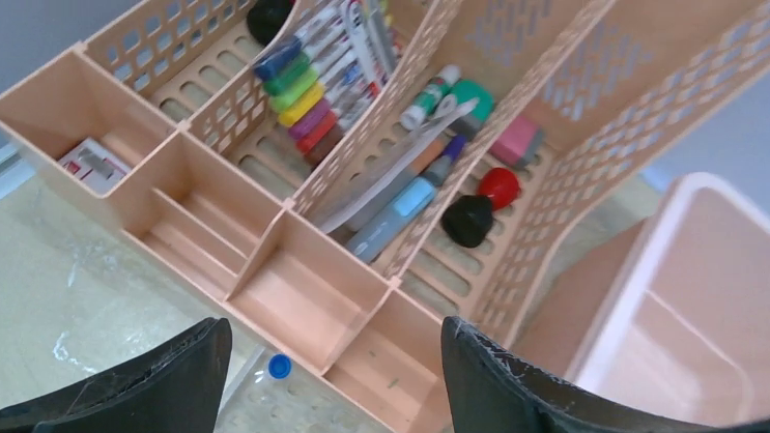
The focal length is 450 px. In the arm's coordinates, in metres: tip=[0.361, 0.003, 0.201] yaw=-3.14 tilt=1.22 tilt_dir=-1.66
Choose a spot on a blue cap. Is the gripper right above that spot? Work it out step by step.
Blue cap: pixel (279, 363)
Going straight down, the gripper lands at: (280, 382)
Error right in the image ~ -0.009 m
Error up in the image ~ 0.003 m
Image right, in the arm's axes = (cos(yaw), sin(yaw)) = (cos(-3.14), sin(-3.14)) = (-1.000, -0.002)
Image up, in the arm's axes = (-sin(yaw), cos(yaw)) = (0.002, -1.000)
Move = error right * image right + error up * image up = -0.009 * (-1.000, -0.002) + 0.003 * (0.002, -1.000) = (0.009, -0.003) m
Goal = tip + move = (0.361, 0.003) + (0.009, -0.003) = (0.370, 0.000) m
Length of the move = sqrt(0.009**2 + (-0.003)**2) = 0.009 m
Lined up (within 0.02 m)? 0.009 < 0.02, so yes
